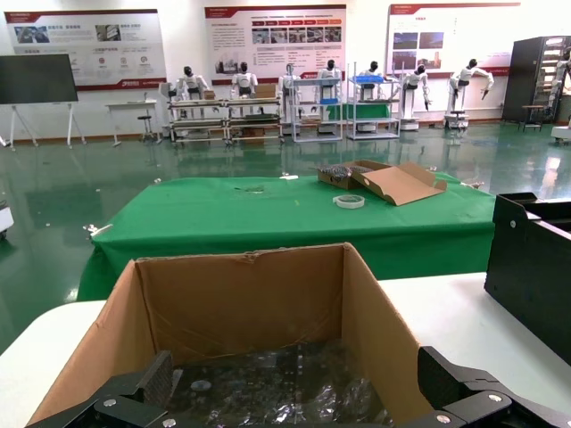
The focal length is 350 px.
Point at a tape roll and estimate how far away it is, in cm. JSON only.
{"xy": [349, 201], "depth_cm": 108.6}
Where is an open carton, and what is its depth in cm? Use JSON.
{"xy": [393, 182], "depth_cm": 115.2}
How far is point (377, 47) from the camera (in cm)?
692.3
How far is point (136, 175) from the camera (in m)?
4.79
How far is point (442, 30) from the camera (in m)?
6.80
